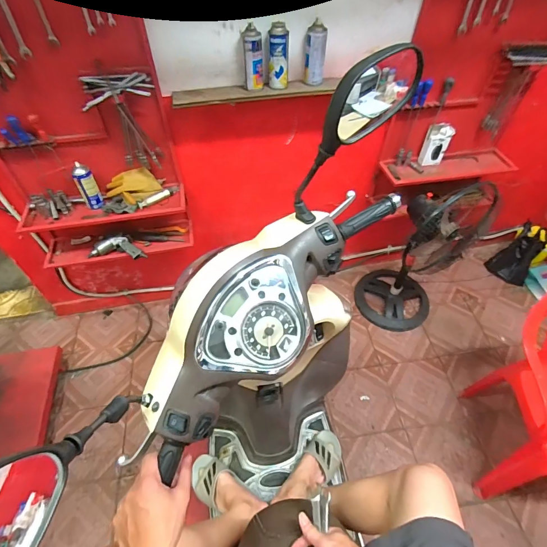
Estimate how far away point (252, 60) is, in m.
1.11
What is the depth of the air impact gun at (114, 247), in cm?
139.7
